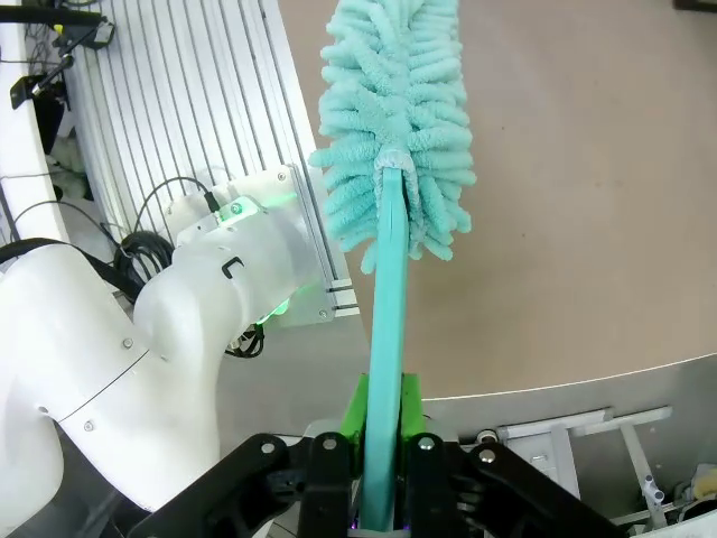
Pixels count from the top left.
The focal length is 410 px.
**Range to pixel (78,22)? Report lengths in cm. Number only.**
40.8

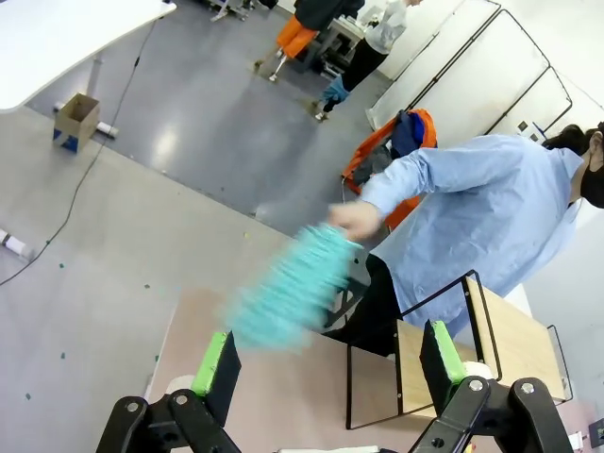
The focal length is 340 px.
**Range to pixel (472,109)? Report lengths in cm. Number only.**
286.2

